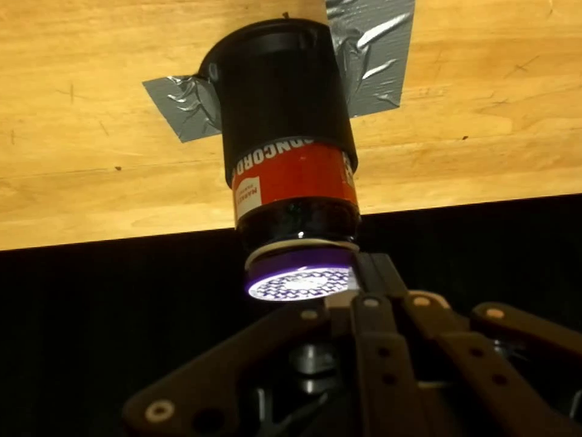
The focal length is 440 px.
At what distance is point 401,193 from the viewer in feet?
1.588

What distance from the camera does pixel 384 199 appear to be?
0.492 m

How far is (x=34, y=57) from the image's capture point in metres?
0.252

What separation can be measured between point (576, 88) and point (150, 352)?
1.926 feet

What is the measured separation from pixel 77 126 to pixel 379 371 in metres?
0.296

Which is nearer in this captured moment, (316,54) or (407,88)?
(316,54)

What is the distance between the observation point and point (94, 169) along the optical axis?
367 millimetres

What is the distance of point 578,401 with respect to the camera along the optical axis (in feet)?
0.336

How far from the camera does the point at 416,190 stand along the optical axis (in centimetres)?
48.2

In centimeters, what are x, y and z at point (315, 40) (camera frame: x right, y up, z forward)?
(1.4, 10.2, 25.7)

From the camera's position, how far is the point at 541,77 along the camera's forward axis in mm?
327

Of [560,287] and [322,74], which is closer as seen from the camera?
[322,74]

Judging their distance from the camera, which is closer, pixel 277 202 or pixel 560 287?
pixel 277 202

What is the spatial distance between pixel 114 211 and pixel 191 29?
249 mm

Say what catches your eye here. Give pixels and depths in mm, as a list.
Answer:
- black holder (282,91): 244 mm
- thin pale elastic (293,244): 216 mm

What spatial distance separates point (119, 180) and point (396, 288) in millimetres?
316

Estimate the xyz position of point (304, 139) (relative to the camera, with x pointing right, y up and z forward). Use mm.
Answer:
(7, 42, 234)

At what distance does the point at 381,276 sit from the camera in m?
0.148
